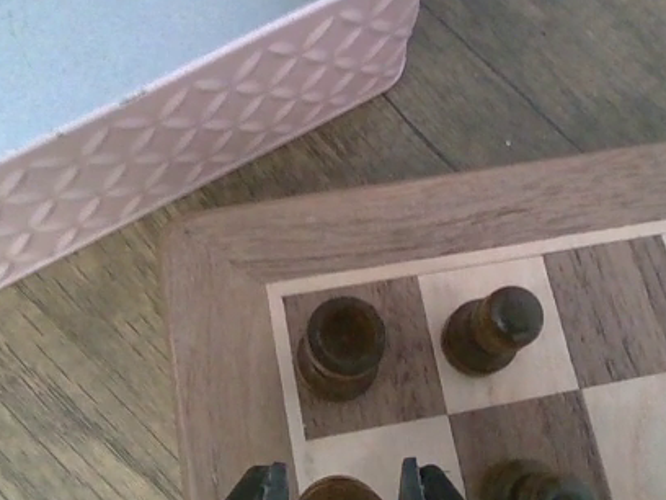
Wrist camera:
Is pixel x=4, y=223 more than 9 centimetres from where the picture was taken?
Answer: yes
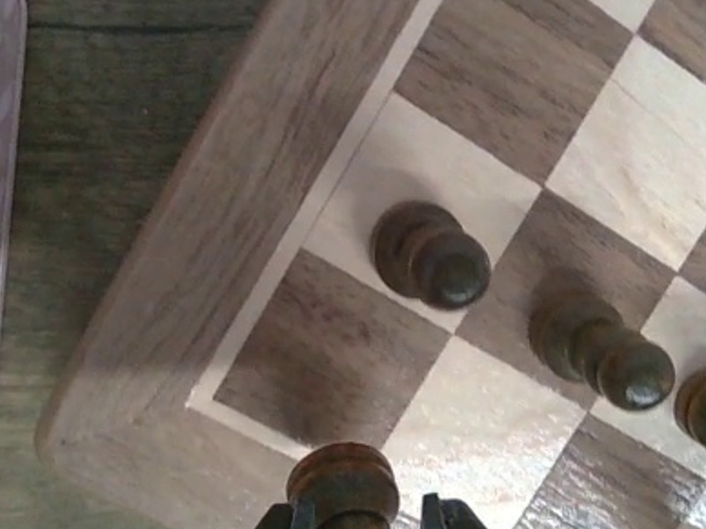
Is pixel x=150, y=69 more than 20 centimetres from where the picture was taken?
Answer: no
